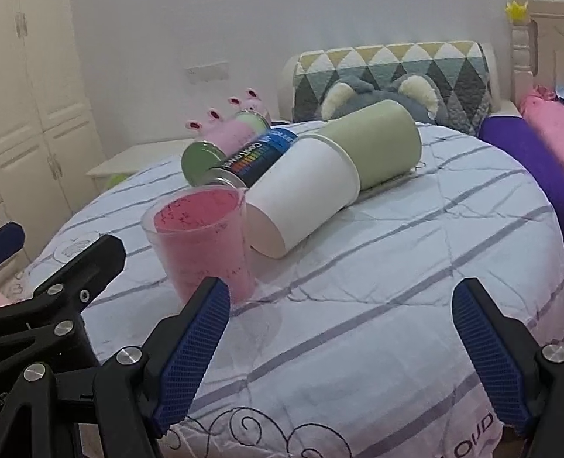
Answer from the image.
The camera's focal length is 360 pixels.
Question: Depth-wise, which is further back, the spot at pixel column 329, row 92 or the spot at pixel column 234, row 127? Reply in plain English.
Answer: It would be the spot at pixel column 329, row 92.

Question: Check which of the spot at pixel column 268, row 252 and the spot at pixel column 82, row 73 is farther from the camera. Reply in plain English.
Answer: I think the spot at pixel column 82, row 73.

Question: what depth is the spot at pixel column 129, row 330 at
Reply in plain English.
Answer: 22.7 cm, roughly.

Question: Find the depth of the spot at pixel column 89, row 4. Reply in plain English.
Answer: About 153.6 cm.

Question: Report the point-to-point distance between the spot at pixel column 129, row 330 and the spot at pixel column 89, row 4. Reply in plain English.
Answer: About 210.0 cm.

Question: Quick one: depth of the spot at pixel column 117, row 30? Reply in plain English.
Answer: It's 155.4 cm away.

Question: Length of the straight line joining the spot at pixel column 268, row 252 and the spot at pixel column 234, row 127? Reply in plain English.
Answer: Roughly 20.8 cm in a straight line.

